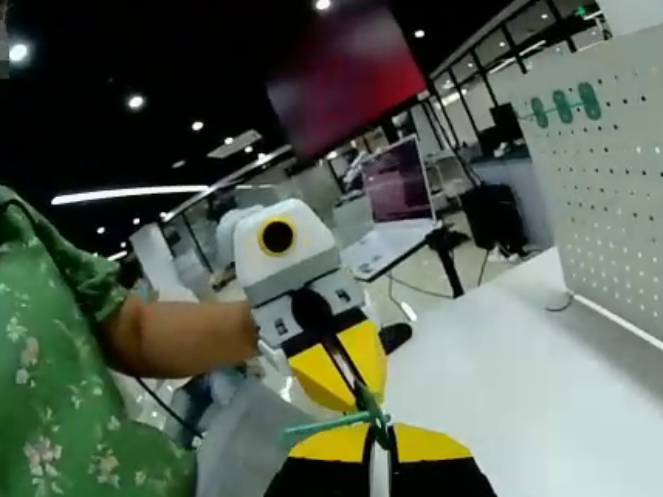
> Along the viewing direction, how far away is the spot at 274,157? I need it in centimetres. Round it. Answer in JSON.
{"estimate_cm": 589}
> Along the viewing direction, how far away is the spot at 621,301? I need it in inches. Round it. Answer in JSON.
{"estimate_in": 12}
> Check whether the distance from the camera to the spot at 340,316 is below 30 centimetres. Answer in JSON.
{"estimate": true}
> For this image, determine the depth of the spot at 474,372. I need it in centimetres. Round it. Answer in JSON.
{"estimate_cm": 42}
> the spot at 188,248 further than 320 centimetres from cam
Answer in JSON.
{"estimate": true}
